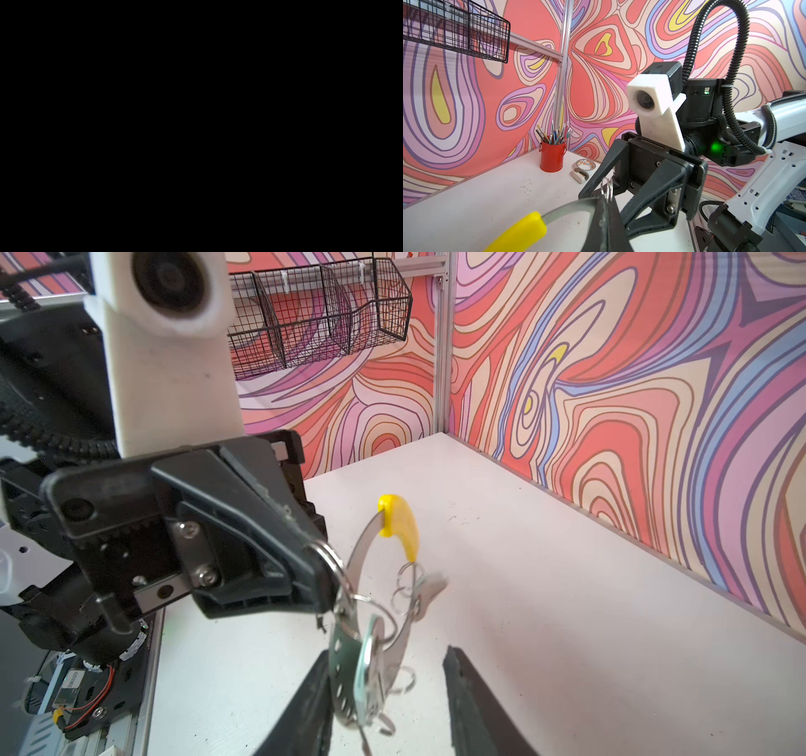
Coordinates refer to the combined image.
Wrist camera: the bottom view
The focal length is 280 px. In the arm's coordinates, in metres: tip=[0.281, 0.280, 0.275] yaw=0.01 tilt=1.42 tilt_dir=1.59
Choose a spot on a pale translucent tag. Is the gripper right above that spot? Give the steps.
Pale translucent tag: pixel (364, 671)
Where the gripper would land: (385, 673)
Offset right in the picture ≈ -0.005 m
Offset up in the picture ≈ -0.006 m
Picture right, in the arm's axes = (cos(yaw), sin(yaw)) = (cos(0.01), sin(0.01)) = (1.000, 0.010)
Picture up, in the arm's axes = (-sin(yaw), cos(yaw)) = (-0.010, 1.000)
Move = offset right * picture right + offset up * picture up = -0.005 * (1.000, 0.010) + (-0.006) * (-0.010, 1.000) = (-0.005, -0.006) m
Target = tip + move = (0.281, 0.280) + (-0.005, -0.006) = (0.276, 0.274) m
Distance to move = sqrt((-0.005)^2 + (-0.006)^2) = 0.008 m
Lined up (within 0.02 m)? 0.008 < 0.02, so yes
